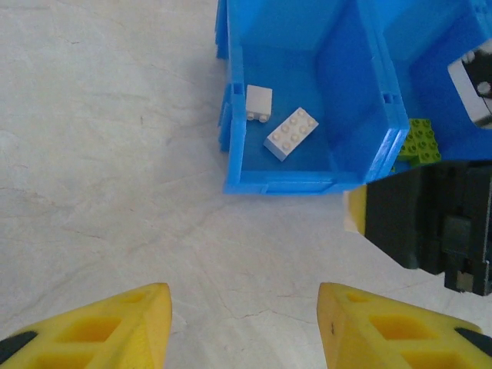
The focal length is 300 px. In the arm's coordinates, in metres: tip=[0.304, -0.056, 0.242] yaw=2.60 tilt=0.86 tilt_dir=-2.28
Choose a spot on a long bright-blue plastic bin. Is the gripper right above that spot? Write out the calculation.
Long bright-blue plastic bin: at (318, 51)
Spot straight below the gripper: (198, 306)
Error right in the image ≈ 0.147 m
Error up in the image ≈ 0.326 m
Image right, in the arm's axes = (cos(yaw), sin(yaw)) = (cos(2.60), sin(2.60)) = (-0.857, 0.516)
Image up, in the arm's axes = (-sin(yaw), cos(yaw)) = (-0.516, -0.857)
Move = error right · image right + error up · image up = 0.147 · (-0.857, 0.516) + 0.326 · (-0.516, -0.857) = (-0.294, -0.204) m
Goal = tip + move = (0.304, -0.056) + (-0.294, -0.204) = (0.010, -0.260) m
Length of the move = √((-0.294)² + (-0.204)²) = 0.358 m
Lined up (within 0.02 m)? 0.358 ≥ 0.02, so no
